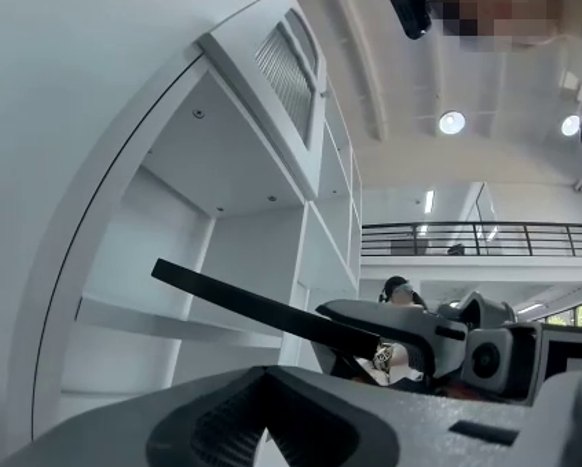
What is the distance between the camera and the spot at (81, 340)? About 19.7 centimetres.
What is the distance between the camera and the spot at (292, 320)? About 11.7 centimetres.
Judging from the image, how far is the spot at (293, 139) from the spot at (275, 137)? About 4.5 centimetres.
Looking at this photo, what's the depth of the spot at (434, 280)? About 352.6 centimetres.
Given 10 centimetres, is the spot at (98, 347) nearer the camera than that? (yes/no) No.
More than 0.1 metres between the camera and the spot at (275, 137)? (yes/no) Yes.
